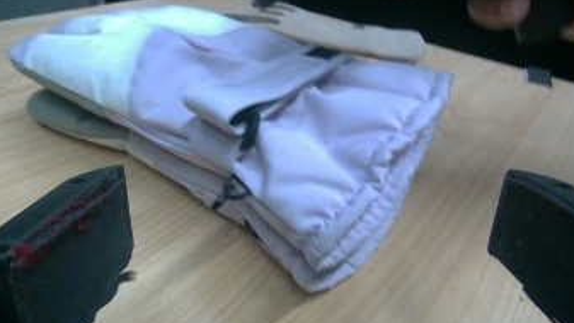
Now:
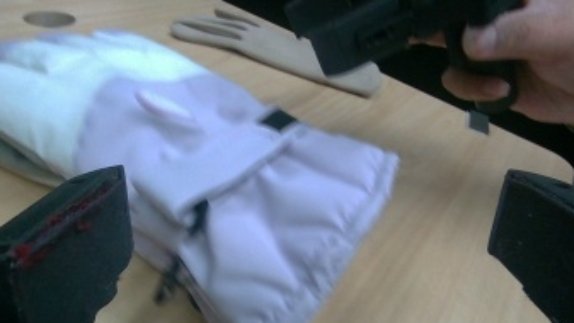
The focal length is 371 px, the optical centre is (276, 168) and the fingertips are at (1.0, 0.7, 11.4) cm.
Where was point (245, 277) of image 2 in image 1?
[301, 178]
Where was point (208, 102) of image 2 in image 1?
[252, 48]
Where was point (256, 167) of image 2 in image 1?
[304, 88]
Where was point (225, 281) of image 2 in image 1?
[281, 185]
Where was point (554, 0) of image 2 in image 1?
out of view
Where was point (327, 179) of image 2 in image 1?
[379, 93]
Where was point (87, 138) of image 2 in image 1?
[140, 77]
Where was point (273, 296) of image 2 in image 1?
[331, 194]
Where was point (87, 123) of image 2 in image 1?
[139, 63]
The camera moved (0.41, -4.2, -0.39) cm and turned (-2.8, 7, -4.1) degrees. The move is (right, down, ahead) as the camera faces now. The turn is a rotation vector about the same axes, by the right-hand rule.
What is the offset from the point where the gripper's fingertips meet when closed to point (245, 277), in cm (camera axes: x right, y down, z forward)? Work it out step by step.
In image 1: (301, 178)
Lens distortion: small
Without the rotation = (301, 178) rotated by (2.8, -7, 4.1) degrees = (256, 160)
Disparity in y = 160 - 277 = -117 px
Pixels from centre = 160 - 168 = -8 px
Depth = (focal length · move down - pixels from centre · move ahead) / disparity = (371 · (-4.2) - (-8) · (-0.39)) / (-117) = (-1558.2 - 3.12) / (-117) = -1561.32 / (-117) = 13.3 cm
Right of the camera = (x - centre x) · depth / focal length = (245 - 276) · 13.3 / 371 = -1.1 cm
Down from the camera = (y - centre y) · depth / focal length = (277 - 168) · 13.3 / 371 = 3.9 cm
Offset = (right, down, depth) - fingertips = (-1.1, 3.9, 13.3) - (1.0, 0.7, 11.4) = (-2.1, 3.2, 1.9) cm
Between the fingers? no
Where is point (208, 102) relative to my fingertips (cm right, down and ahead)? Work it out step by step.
In image 1: (252, 48)
Lens distortion: small
Without the rotation = (252, 48) rotated by (2.8, -7, 4.1) degrees = (215, 23)
Disparity in y = 23 - 102 = -79 px
Pixels from centre = 23 - 168 = -145 px
Depth = (focal length · move down - pixels from centre · move ahead) / disparity = (371 · (-4.2) - (-145) · (-0.39)) / (-79) = (-1558.2 - 56.55) / (-79) = -1614.75 / (-79) = 20.4 cm
Right of the camera = (x - centre x) · depth / focal length = (208 - 276) · 20.4 / 371 = -3.7 cm
Down from the camera = (y - centre y) · depth / focal length = (102 - 168) · 20.4 / 371 = -3.6 cm
Offset = (right, down, depth) - fingertips = (-3.7, -3.6, 20.4) - (1.0, 0.7, 11.4) = (-4.7, -4.3, 9.0) cm
Between the fingers? no
